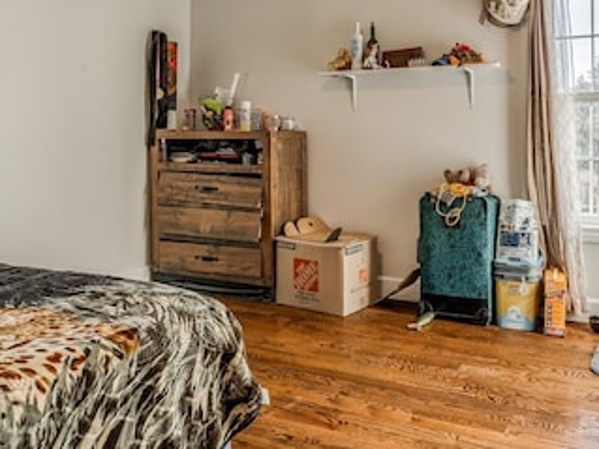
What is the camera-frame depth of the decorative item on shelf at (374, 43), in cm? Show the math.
Edge pixels: (370, 22), (374, 69)
True size parallel to the image plane: about 31.1 cm
Size in pixels = sqrt((374 - 370)^2 + (69 - 22)^2) = 47 px
Focal length: about 600 px
Depth = focal length * true size / size in pixels = 600 * 31.1 / 47 = 397.0 cm
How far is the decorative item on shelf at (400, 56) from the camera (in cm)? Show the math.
Edge pixels: (381, 60), (424, 55)
True size parallel to the image plane: about 28.4 cm
Size in pixels = sqrt((424 - 381)^2 + (60 - 55)^2) = 43 px
Depth = focal length * true size / size in pixels = 600 * 28.4 / 43 = 396.3 cm
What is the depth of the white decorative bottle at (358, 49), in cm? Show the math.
Edge pixels: (358, 22), (357, 70)
True size parallel to the image plane: about 31.9 cm
Size in pixels = sqrt((358 - 357)^2 + (70 - 22)^2) = 48 px
Depth = focal length * true size / size in pixels = 600 * 31.9 / 48 = 398.8 cm
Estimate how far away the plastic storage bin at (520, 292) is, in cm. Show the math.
Edge pixels: (517, 264), (517, 331)
True size parallel to the image plane: about 38.1 cm
Size in pixels = 331 - 264 = 67 px
Depth = focal length * true size / size in pixels = 600 * 38.1 / 67 = 341.2 cm
